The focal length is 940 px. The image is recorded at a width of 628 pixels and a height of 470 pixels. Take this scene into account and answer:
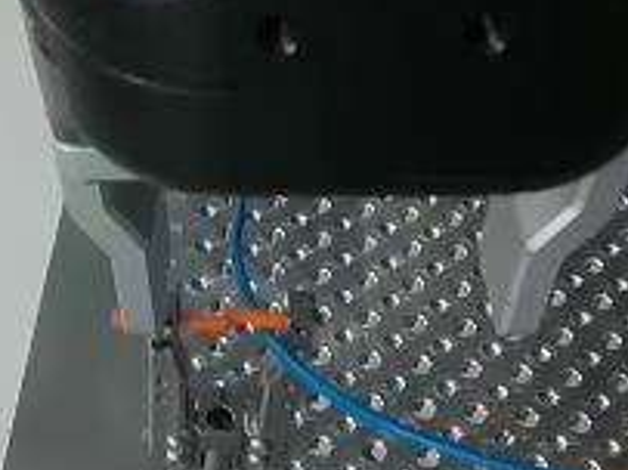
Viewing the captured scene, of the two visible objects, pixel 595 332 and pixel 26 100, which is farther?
pixel 26 100

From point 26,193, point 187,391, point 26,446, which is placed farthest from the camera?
point 26,193

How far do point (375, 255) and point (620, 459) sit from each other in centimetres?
12.6

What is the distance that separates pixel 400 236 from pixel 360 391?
3.25 inches

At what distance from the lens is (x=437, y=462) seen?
0.348 meters

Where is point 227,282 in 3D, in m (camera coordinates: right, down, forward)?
(-0.036, 0.020, 0.386)

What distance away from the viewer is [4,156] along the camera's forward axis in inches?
17.88

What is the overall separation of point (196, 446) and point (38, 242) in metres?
0.232

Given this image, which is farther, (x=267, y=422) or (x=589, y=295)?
(x=589, y=295)

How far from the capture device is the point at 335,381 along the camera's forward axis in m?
0.364

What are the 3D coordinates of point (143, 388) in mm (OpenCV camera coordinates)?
(-64, 58, 350)

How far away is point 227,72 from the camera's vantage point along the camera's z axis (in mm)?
79

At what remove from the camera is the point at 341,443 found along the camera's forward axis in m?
0.345

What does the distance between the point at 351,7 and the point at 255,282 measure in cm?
31.7

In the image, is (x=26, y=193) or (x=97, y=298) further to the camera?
(x=26, y=193)

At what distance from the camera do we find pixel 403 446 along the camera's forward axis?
34.8 cm

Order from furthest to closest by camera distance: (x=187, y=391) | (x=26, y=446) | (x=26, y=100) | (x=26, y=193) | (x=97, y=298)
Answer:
1. (x=26, y=100)
2. (x=26, y=193)
3. (x=97, y=298)
4. (x=26, y=446)
5. (x=187, y=391)

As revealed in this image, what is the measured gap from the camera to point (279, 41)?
0.078 m

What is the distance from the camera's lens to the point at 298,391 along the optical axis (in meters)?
0.357

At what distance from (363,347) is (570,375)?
0.277 feet

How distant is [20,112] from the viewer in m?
0.478

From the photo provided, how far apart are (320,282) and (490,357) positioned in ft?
0.249

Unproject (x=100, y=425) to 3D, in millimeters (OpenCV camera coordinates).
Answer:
(-78, 69, 337)
